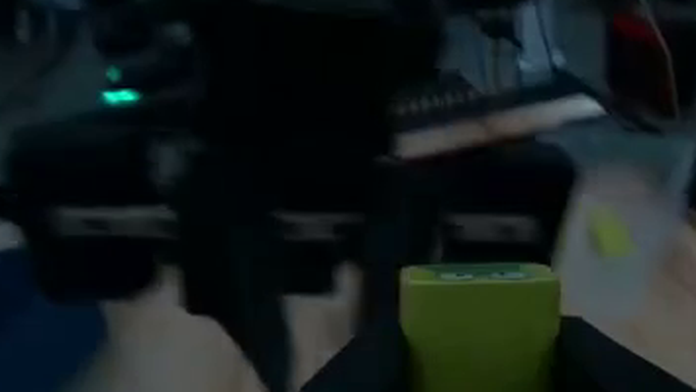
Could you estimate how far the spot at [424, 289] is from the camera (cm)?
8.8 centimetres
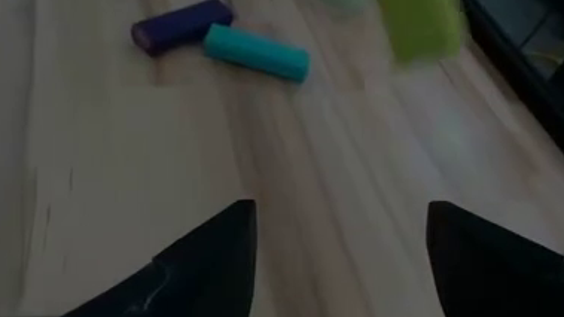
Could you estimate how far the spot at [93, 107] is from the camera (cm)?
29.2 centimetres
